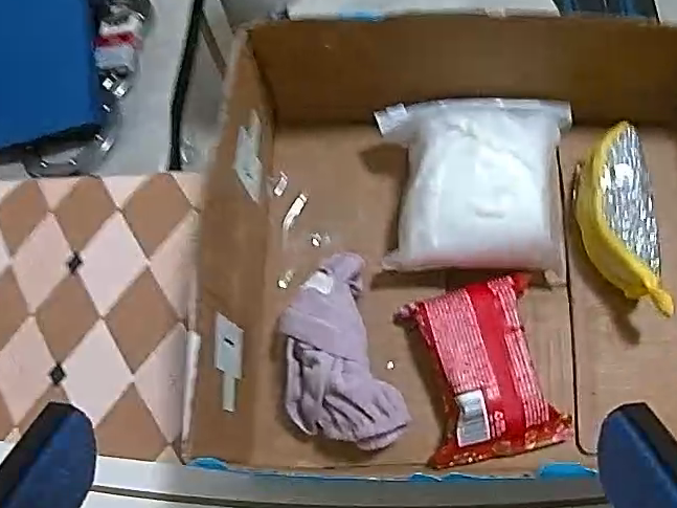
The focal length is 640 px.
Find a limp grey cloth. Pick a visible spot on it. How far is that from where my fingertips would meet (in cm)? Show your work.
Where the fingertips would meet: pixel (336, 397), depth ≈ 13.1 cm
Limp grey cloth: pixel (334, 397), depth ≈ 33.8 cm
Ahead = object depth - fingertip depth = 33.8 - 13.1 = 20.7 cm
Right of the fingertips ≈ -0.1 cm
Down from the fingertips ≈ 5.5 cm
Straight-line distance = √(ahead² + right² + down²) = √(20.7² + (-0.1)² + 5.5²) = 21.4 cm
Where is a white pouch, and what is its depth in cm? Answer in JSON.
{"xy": [479, 203], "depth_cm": 36.8}
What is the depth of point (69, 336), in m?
0.419
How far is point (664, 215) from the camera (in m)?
0.407
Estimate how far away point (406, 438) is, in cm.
36.6
